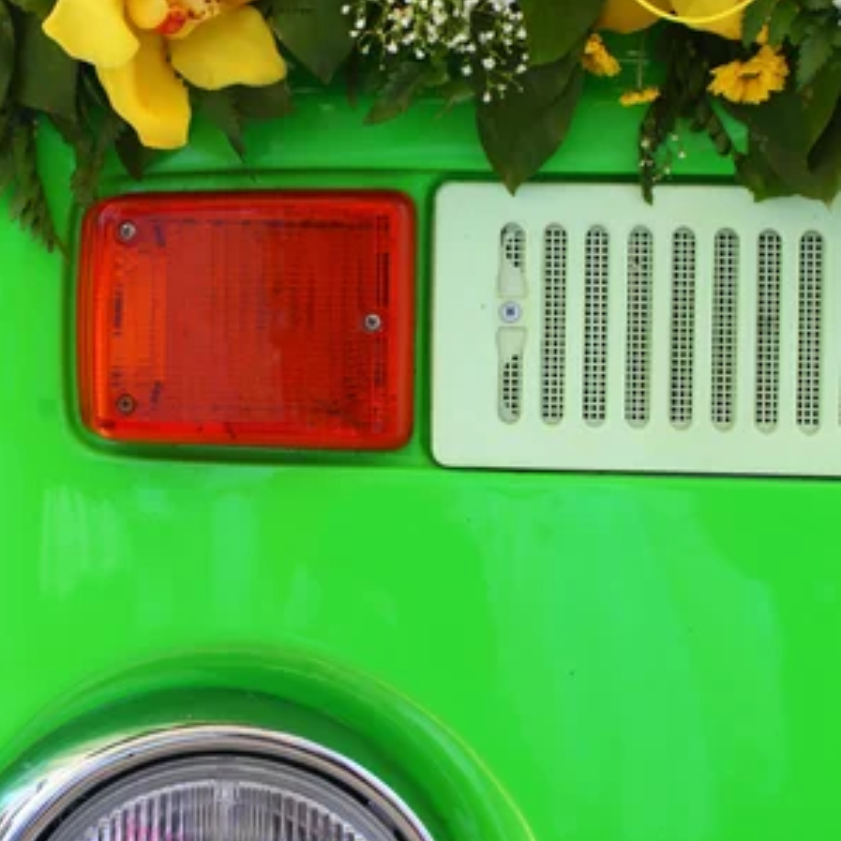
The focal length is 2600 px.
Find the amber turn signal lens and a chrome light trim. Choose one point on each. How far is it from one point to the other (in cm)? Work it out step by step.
Amber turn signal lens: at (248, 319), depth ≈ 99.9 cm
Chrome light trim: at (26, 836), depth ≈ 99.2 cm
Offset across the image ≈ 21.5 cm
Depth offset = 99.9 − 99.2 = 0.7 cm
Straight-line distance = √(offset across the image² + depth offset²) = √(21.5² + 0.7²) = 21.5 cm
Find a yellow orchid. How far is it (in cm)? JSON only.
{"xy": [164, 1], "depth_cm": 96.9}
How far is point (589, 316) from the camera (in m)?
1.012
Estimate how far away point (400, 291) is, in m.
1.000
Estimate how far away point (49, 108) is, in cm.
99.5
